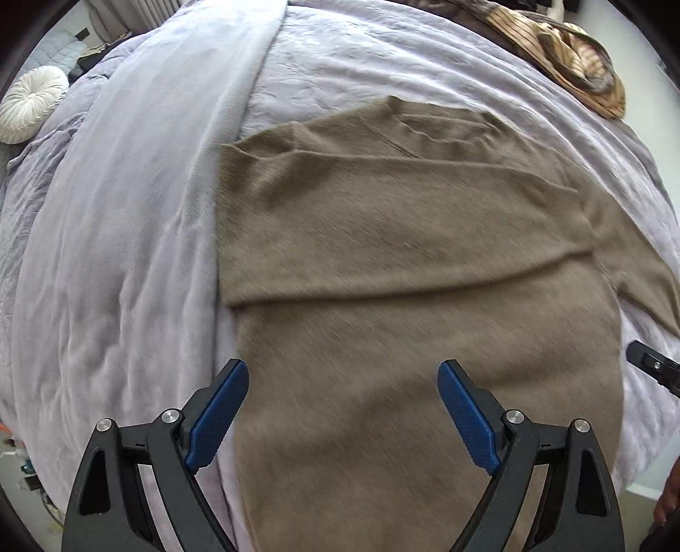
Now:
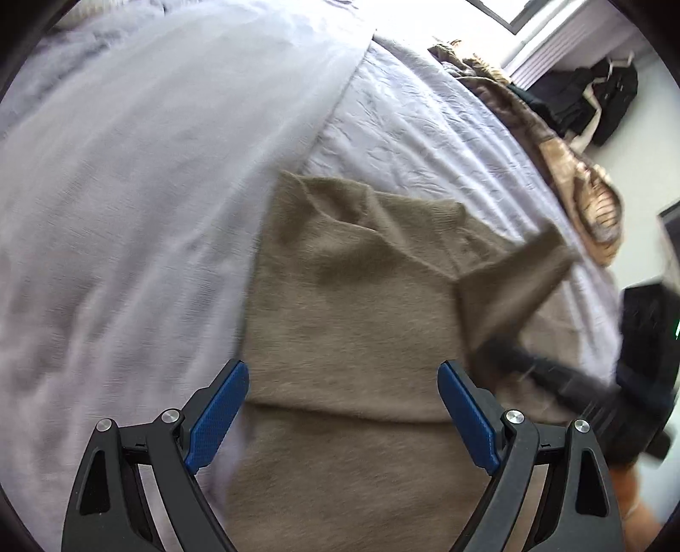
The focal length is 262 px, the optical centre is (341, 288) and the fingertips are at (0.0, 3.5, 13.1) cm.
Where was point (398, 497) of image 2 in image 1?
[378, 377]
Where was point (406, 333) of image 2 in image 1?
[352, 218]
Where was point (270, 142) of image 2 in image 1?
[207, 132]
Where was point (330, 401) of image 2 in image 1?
[288, 290]
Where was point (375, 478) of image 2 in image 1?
[352, 357]
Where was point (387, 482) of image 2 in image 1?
[365, 361]
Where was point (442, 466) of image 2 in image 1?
[427, 341]
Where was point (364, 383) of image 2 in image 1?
[318, 269]
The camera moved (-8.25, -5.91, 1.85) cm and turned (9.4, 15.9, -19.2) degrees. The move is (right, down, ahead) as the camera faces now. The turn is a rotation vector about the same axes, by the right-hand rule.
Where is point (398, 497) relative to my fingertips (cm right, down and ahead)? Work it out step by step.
In image 1: (378, 377)
Lens distortion: too large to triangulate
Estimated depth ≈ 13.6 cm
Right of the camera ≈ 3.9 cm
Down from the camera ≈ 14.5 cm
Offset = (right, down, depth) − fingertips = (3.9, 14.5, 13.6) − (0.0, 3.5, 13.1) = (3.9, 11.0, 0.5) cm
If I closed now, would that point be between the fingertips? no
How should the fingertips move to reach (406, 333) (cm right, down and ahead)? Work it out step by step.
In image 1: (352, 218)
Lens distortion: small
Corrected for the turn = (352, 218) rotated by (-9.4, -15.9, 19.2) degrees = (295, 256)
Disparity in x = 295 − 406 = -111 px
Pixels from centre = 295 − 341 = -46 px
Depth = (focal length × move right − pixels from centre × move ahead) / disparity = (262 × (-8.25) − (-46) × 1.85) / (-111) = (-2161.5 − (-85.1)) / (-111) = -2076.4 / (-111) = 18.7 cm
Right of the camera = (x − centre x) × depth / focal length = (406 − 341) × 18.7 / 262 = 4.6 cm
Down from the camera = (y − centre y) × depth / focal length = (333 − 288) × 18.7 / 262 = 3.2 cm
Offset = (right, down, depth) − fingertips = (4.6, 3.2, 18.7) − (0.0, 3.5, 13.1) = (4.6, -0.3, 5.6) cm
If I closed now, would that point be between the fingertips? no
